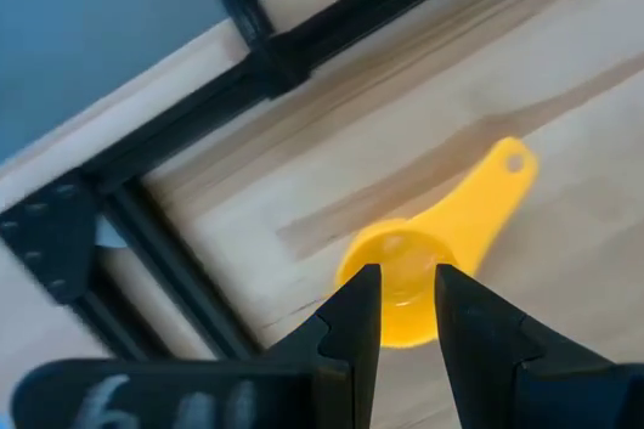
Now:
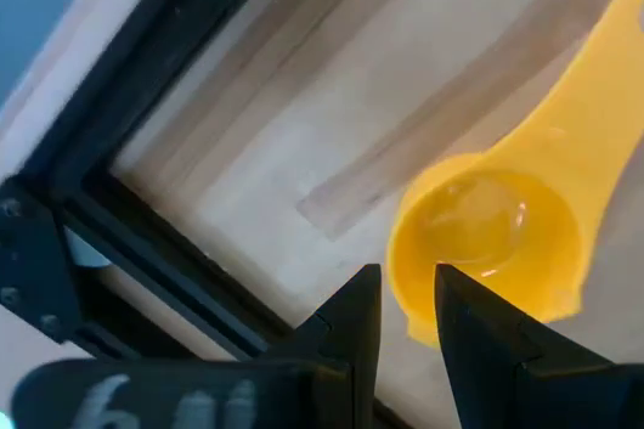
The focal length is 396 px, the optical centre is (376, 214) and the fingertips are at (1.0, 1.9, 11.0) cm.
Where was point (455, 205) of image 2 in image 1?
[385, 251]
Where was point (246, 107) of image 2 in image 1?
[256, 158]
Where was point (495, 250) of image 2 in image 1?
[408, 289]
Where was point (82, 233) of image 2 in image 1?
[112, 220]
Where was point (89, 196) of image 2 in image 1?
[126, 195]
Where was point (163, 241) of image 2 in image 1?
[168, 238]
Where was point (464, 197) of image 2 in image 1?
[392, 246]
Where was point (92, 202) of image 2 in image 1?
[128, 199]
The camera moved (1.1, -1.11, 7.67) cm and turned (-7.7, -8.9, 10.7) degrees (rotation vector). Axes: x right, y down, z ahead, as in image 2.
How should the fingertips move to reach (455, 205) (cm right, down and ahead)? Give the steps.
Match in image 1: (385, 251)
Lens distortion: small
Without the rotation = (385, 251) rotated by (7.7, 8.9, -10.7) degrees = (449, 190)
Disparity in y = 190 - 205 = -15 px
Pixels from centre = 190 - 214 = -24 px
Depth = (focal length × move down - pixels from centre × move ahead) / disparity = (396 × (-1.11) - (-24) × 7.67) / (-15) = (-439.56 - (-184.08)) / (-15) = -255.48 / (-15) = 17.0 cm
Right of the camera = (x - centre x) × depth / focal length = (455 - 376) × 17.0 / 396 = 3.4 cm
Down from the camera = (y - centre y) × depth / focal length = (205 - 214) × 17.0 / 396 = -0.4 cm
From the fingertips = (right, down, depth) - fingertips = (3.4, -0.4, 17.0) - (1.0, 1.9, 11.0) = (2.4, -2.3, 6.0) cm
Between the fingers? no
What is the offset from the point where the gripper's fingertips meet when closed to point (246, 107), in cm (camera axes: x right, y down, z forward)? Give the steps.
Match in image 1: (256, 158)
Lens distortion: small
Without the rotation = (256, 158) rotated by (7.7, 8.9, -10.7) degrees = (305, 123)
Disparity in x = 305 - 246 = 59 px
Pixels from centre = 305 - 376 = -71 px
Depth = (focal length × move right - pixels from centre × move ahead) / disparity = (396 × 1.1 - (-71) × 7.67) / 59 = (435.6 - (-544.57)) / 59 = 980.17 / 59 = 16.6 cm
Right of the camera = (x - centre x) × depth / focal length = (246 - 376) × 16.6 / 396 = -5.4 cm
Down from the camera = (y - centre y) × depth / focal length = (107 - 214) × 16.6 / 396 = -4.5 cm
From the fingertips = (right, down, depth) - fingertips = (-5.4, -4.5, 16.6) - (1.0, 1.9, 11.0) = (-6.4, -6.4, 5.6) cm
Between the fingers? no
